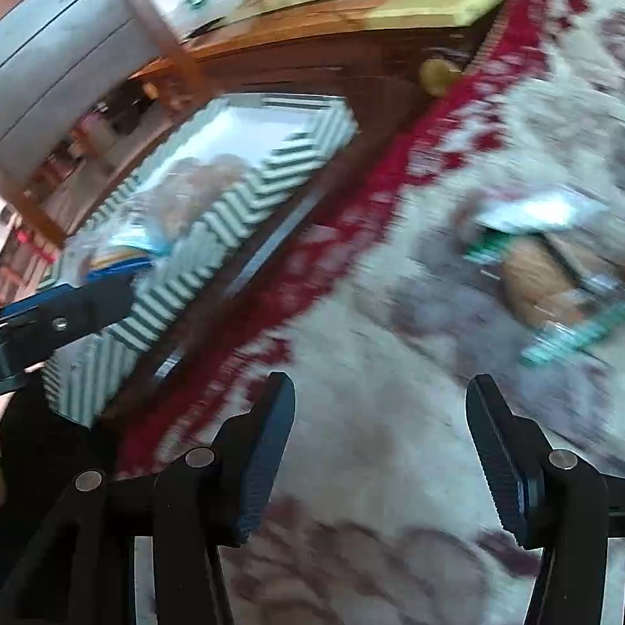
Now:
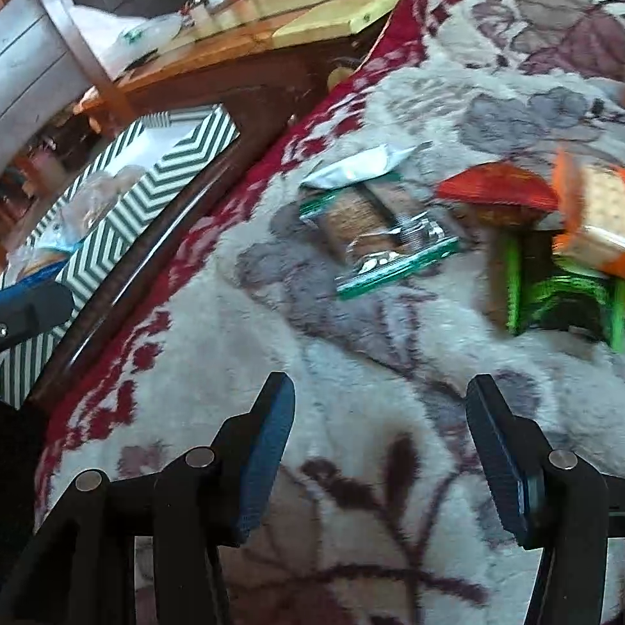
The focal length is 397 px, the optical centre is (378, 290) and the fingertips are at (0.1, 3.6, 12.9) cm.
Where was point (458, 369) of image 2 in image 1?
out of view
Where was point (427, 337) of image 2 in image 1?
[612, 417]
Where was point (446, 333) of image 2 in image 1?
out of view
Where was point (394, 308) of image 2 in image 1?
[578, 381]
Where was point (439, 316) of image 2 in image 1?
[622, 393]
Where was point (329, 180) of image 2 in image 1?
[510, 224]
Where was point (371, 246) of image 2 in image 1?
[556, 308]
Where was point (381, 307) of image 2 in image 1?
[566, 379]
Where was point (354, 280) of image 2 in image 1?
[538, 346]
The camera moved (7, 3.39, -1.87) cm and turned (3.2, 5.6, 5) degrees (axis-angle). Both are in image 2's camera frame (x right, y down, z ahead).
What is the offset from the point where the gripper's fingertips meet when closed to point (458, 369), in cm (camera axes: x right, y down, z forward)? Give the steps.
Same point in image 1: out of view, so can't triangulate
Depth ≈ 15.9 cm
Right of the camera = (x - centre x) * depth / focal length = (458 - 378) * 15.9 / 397 = 3.2 cm
Down from the camera = (y - centre y) * depth / focal length = (369 - 290) * 15.9 / 397 = 3.2 cm
From the fingertips = (right, down, depth) - fingertips = (3.2, 3.2, 15.9) - (0.1, 3.6, 12.9) = (3.1, -0.4, 3.0) cm
Between the fingers? no
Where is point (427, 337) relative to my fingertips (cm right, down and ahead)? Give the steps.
Same point in image 1: (612, 417)
Lens distortion: too large to triangulate
Depth ≈ 16.8 cm
Right of the camera = (x - centre x) * depth / focal length = (427 - 378) * 16.8 / 397 = 2.1 cm
Down from the camera = (y - centre y) * depth / focal length = (337 - 290) * 16.8 / 397 = 2.0 cm
From the fingertips = (right, down, depth) - fingertips = (2.1, 2.0, 16.8) - (0.1, 3.6, 12.9) = (2.0, -1.6, 3.9) cm
Between the fingers? no
